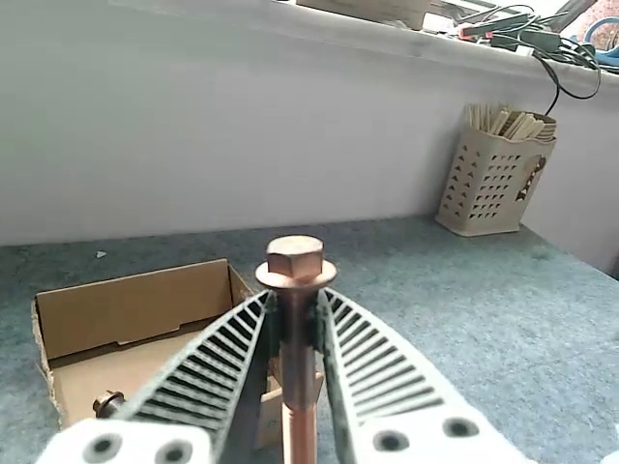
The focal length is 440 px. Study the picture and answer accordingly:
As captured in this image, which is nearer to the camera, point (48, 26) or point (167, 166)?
point (48, 26)

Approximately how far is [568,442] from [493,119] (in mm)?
460

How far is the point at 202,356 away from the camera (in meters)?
0.10

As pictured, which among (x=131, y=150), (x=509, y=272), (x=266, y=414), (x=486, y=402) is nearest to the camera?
(x=266, y=414)

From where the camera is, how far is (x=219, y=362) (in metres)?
0.10

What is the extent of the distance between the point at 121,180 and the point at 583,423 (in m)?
0.50

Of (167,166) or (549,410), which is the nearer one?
(549,410)

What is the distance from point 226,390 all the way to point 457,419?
45 mm

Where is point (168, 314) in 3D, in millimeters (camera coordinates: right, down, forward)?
(-118, 70, 368)

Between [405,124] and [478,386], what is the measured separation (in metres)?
0.37

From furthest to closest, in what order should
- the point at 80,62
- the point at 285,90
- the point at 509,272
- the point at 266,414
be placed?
the point at 509,272
the point at 285,90
the point at 80,62
the point at 266,414

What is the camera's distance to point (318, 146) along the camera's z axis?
56.6 centimetres

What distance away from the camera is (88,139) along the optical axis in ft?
1.44

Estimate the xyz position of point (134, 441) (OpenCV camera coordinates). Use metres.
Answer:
(-0.029, 0.034, 0.072)

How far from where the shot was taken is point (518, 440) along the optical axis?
0.34 m

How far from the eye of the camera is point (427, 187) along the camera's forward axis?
2.285ft

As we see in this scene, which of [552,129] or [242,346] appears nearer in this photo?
[242,346]

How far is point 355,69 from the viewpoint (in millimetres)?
534

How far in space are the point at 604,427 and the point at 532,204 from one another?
1.717 feet

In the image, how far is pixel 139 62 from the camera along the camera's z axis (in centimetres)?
42.4

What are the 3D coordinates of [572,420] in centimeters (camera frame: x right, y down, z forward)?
(22.5, 16.1, 37.3)

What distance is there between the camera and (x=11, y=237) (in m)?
0.45

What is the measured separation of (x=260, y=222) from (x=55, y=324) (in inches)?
11.76
